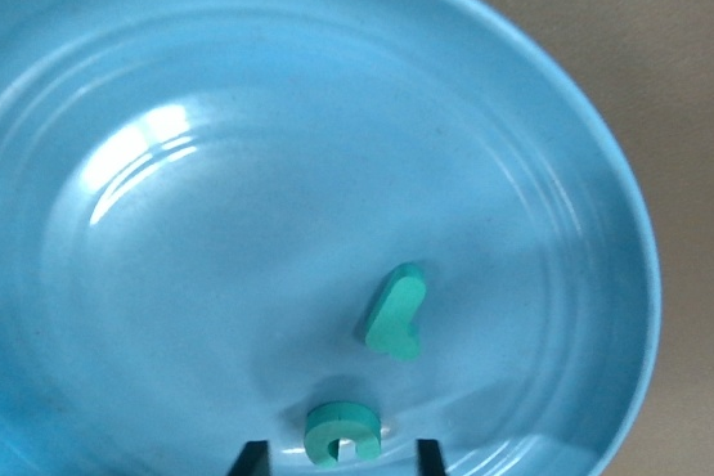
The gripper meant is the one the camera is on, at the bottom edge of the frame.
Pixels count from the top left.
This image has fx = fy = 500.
1. How far left or right of the fingertips is the blue plate near (209,151), in cm? Use a full sentence.
Laterally, the blue plate near (209,151) lies away from the gripper tips by 2.9 cm left.
